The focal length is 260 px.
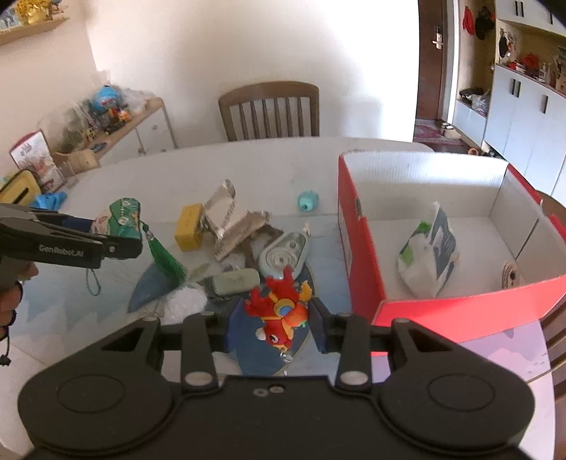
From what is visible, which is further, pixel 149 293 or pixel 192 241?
pixel 192 241

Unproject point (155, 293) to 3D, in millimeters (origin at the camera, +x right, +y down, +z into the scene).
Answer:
(-162, 69, 318)

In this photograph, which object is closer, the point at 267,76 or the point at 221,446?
the point at 221,446

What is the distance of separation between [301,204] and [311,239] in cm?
6.4

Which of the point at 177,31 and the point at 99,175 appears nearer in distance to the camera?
the point at 99,175

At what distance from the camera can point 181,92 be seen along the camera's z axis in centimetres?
108.7

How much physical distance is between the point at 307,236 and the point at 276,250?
1.93 inches

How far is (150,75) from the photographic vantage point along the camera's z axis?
100.7 cm

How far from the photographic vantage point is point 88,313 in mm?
301

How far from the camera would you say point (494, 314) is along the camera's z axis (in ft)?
0.566

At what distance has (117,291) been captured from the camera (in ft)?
1.067

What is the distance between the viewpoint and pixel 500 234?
0.308m

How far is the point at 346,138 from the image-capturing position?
57.5 cm

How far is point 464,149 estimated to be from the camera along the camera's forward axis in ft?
6.655

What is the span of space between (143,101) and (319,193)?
3.691ft

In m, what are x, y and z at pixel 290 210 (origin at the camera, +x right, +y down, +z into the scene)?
(0.020, -0.048, 0.405)

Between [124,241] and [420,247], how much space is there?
28.3 cm

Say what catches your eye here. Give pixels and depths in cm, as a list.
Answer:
- red plush keychain toy (279, 308): 13.8 cm
- yellow box (189, 232): 34.9 cm
- crumpled foil wrapper (230, 219): 34.6 cm
- grey-green soap bar (235, 281): 27.8 cm
- teal sharpener (308, 201): 38.9 cm
- pale blue tape dispenser (283, 253): 31.8 cm
